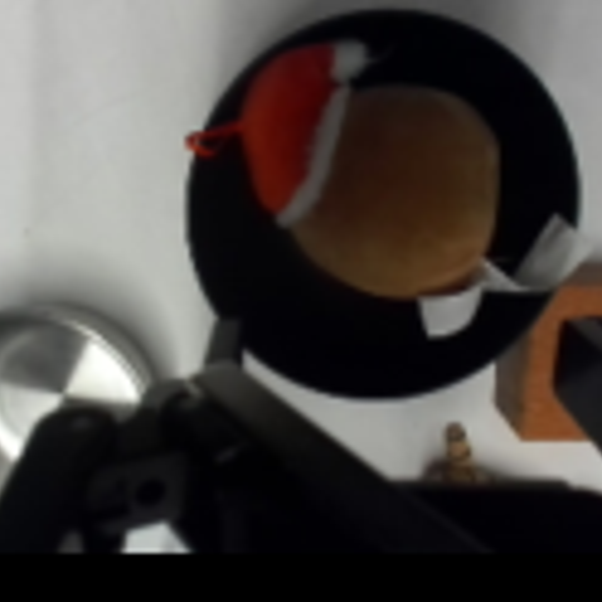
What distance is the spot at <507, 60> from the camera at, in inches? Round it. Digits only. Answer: 10
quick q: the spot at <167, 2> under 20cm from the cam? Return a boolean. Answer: False
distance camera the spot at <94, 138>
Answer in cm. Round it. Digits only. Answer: 30
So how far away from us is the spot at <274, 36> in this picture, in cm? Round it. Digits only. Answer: 29
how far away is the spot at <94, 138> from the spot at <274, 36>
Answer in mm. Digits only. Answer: 109
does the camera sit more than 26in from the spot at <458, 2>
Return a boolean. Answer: False
